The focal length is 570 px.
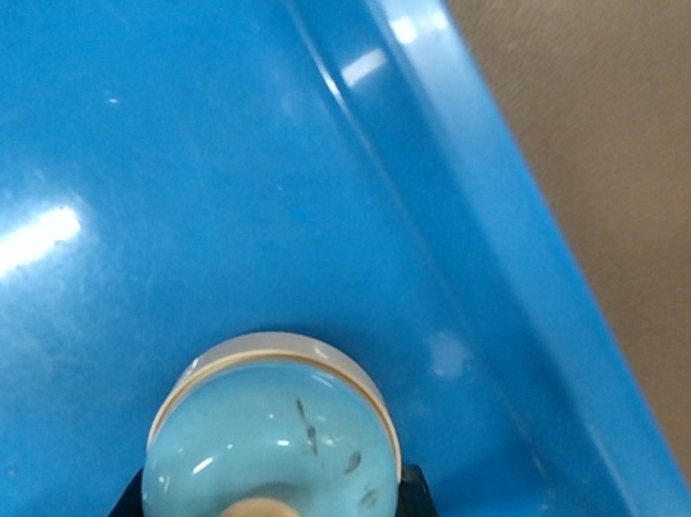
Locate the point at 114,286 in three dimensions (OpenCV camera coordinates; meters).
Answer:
(-0.062, 0.007, 0.148)

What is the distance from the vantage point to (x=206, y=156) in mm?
144

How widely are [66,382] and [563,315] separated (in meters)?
0.129

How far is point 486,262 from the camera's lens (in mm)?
125

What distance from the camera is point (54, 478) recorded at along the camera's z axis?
0.155 m

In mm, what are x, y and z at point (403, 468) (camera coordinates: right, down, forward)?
(15, 55, 147)

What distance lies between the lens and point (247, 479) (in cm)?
11.2

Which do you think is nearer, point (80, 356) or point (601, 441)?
point (601, 441)

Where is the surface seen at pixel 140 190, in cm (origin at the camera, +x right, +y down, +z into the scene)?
(-5.3, -1.8, 14.5)

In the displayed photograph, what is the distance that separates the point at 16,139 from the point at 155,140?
0.036 m

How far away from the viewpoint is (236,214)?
0.481ft

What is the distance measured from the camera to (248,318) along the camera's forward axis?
0.151 metres

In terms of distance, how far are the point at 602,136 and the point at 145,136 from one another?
118 millimetres

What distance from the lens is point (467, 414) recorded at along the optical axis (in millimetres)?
156

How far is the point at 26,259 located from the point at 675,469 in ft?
0.547

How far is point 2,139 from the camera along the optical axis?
0.142m

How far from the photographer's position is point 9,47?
13.9cm

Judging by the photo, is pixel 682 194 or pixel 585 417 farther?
pixel 682 194

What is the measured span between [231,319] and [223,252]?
18mm

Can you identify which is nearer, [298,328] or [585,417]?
[585,417]

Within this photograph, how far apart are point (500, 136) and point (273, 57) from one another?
6.1 centimetres
